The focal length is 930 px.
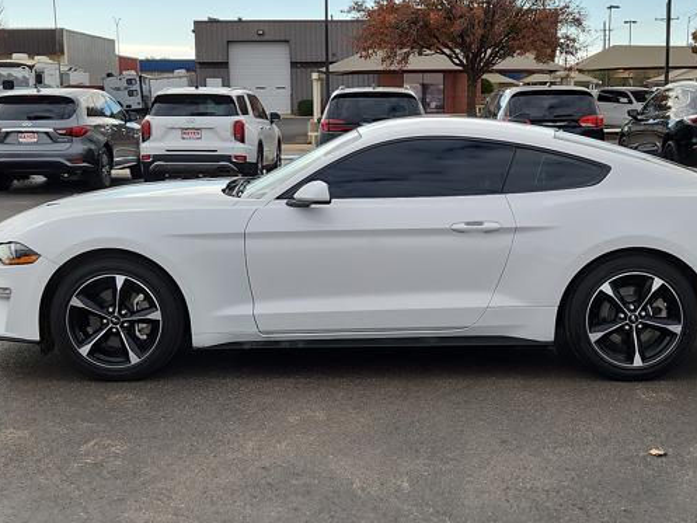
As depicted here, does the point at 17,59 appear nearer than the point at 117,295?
No

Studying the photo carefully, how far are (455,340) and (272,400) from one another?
1.06 metres

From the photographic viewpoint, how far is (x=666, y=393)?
499cm

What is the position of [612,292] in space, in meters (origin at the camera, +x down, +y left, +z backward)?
(0.17, -1.45, -5.03)

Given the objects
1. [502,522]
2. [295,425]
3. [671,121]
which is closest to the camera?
[502,522]

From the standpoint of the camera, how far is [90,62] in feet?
253

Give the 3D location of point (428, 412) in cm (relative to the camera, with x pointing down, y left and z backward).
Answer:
(77, -41, -469)

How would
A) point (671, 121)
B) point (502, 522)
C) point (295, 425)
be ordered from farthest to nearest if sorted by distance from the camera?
point (671, 121), point (295, 425), point (502, 522)

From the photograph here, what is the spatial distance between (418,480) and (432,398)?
1066 millimetres

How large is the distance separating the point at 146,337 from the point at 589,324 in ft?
8.11

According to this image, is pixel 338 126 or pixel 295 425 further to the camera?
pixel 338 126

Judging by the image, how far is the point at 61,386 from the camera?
5.21 m

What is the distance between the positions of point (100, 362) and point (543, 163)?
272 cm

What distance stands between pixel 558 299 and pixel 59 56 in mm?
70737

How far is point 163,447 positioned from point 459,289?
5.92 ft

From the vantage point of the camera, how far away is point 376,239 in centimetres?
502

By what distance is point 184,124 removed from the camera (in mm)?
14370

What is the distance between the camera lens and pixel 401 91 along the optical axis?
14847 mm

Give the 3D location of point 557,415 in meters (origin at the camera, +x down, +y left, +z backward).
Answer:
(0.78, -1.06, -4.64)

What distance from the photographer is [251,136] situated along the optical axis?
48.7 ft

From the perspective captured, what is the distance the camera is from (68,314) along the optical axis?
513 cm

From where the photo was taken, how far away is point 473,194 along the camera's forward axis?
5.13 metres

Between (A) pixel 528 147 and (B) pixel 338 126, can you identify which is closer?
(A) pixel 528 147
